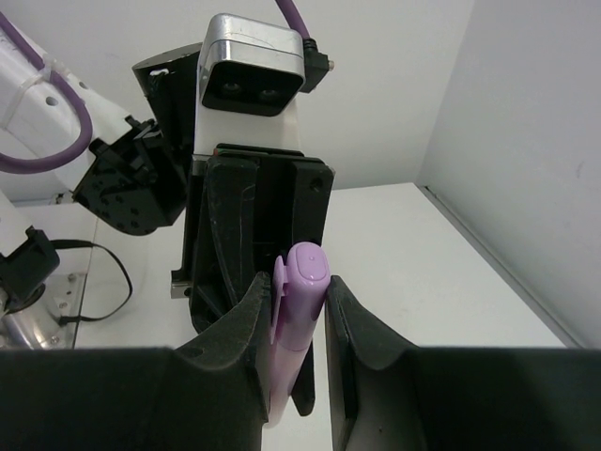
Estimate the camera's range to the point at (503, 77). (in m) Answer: 0.719m
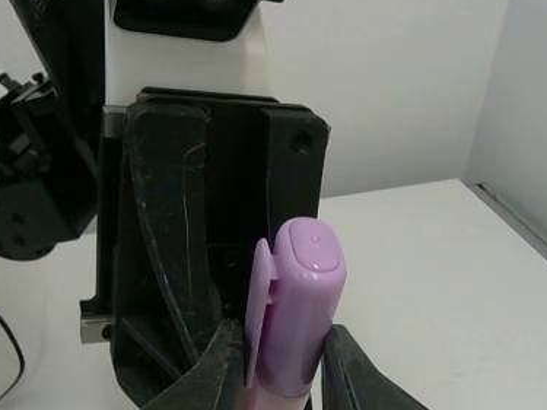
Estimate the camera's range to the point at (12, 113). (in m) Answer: 0.272m
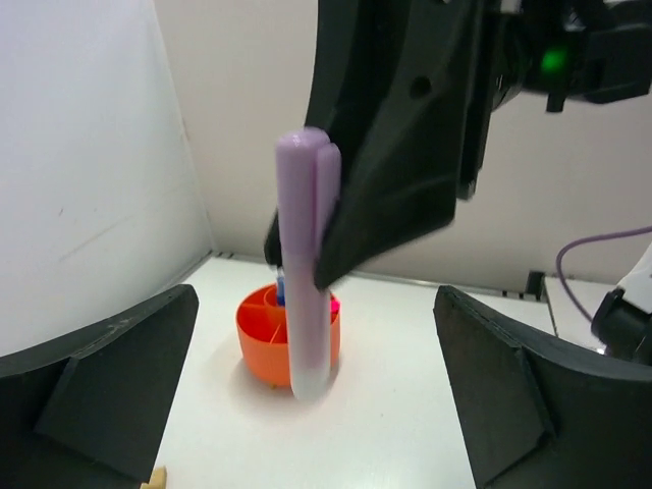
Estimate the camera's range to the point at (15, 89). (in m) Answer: 0.548m
